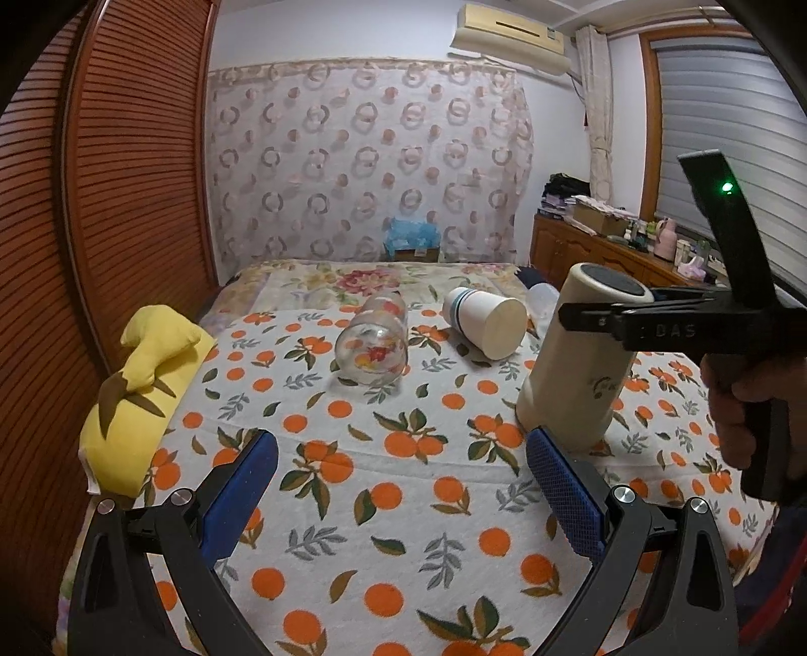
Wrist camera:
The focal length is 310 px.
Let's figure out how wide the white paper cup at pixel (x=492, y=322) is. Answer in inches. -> That'd be about 2.3 in.
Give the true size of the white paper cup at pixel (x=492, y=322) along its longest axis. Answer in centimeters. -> Best guess, 10.0 cm.
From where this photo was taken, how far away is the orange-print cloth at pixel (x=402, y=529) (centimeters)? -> Its depth is about 16.8 cm.
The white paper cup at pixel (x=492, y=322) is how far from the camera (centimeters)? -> It's 30.4 cm away.
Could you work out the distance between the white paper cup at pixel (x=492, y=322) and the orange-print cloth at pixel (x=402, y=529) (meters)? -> Close to 0.213 m.
